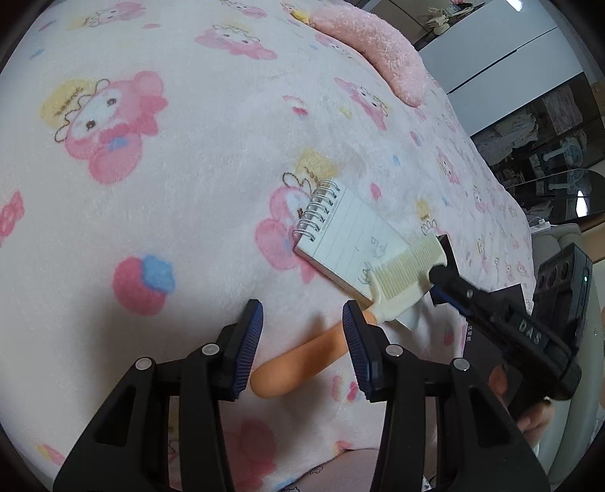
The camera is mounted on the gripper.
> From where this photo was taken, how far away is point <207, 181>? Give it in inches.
4.7 inches.
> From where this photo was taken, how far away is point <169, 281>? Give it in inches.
3.9 inches.
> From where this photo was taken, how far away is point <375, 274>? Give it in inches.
6.6 inches.
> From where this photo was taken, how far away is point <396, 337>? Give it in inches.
7.2 inches.
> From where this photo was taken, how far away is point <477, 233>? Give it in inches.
14.7 inches.
